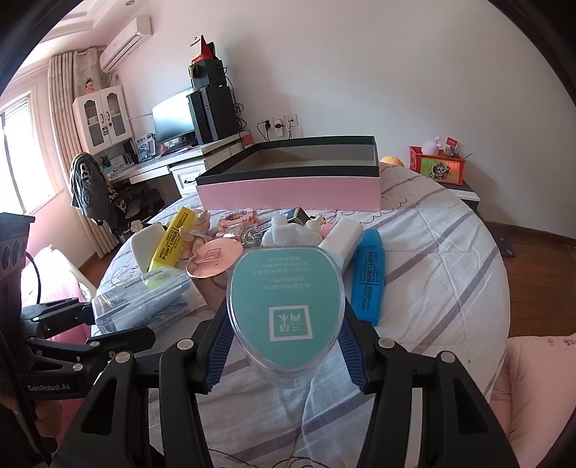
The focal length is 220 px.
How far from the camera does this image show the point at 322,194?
0.270 meters

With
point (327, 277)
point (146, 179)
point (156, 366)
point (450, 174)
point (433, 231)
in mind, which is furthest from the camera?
point (146, 179)

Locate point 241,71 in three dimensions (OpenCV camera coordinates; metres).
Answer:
(-0.296, -1.212, 1.158)

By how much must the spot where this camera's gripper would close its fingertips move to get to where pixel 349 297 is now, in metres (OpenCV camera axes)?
(0.048, 0.002, 0.029)

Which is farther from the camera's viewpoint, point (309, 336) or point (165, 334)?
point (165, 334)

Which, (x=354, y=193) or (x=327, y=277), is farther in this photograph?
(x=354, y=193)

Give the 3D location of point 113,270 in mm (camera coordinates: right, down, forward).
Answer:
(-245, 34, 250)

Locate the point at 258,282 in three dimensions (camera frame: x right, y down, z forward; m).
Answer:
(-0.011, 0.015, 0.094)

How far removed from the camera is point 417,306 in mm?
136

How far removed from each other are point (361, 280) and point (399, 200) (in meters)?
0.173

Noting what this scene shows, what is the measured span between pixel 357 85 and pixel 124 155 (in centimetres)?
237.7

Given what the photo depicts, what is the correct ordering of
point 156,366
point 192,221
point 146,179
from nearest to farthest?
1. point 156,366
2. point 192,221
3. point 146,179

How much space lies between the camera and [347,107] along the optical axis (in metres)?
1.126

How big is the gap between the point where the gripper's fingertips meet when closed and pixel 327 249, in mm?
56

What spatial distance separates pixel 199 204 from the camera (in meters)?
0.378

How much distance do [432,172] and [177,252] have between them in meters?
1.287

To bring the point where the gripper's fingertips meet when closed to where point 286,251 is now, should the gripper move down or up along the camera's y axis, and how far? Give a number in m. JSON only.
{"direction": "up", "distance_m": 0.034}

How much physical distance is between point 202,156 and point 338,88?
91.2 centimetres

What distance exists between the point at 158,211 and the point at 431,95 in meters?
2.185

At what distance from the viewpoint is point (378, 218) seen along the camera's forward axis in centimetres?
24.1

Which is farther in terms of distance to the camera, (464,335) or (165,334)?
(165,334)

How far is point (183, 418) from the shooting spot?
4.1cm

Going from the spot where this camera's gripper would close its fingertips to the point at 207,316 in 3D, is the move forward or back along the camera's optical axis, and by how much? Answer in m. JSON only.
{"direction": "forward", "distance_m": 0.037}

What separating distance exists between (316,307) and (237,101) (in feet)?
5.414

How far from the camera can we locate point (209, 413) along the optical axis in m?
0.099

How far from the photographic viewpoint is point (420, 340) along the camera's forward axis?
0.115 meters

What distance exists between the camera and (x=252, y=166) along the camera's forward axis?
0.471m
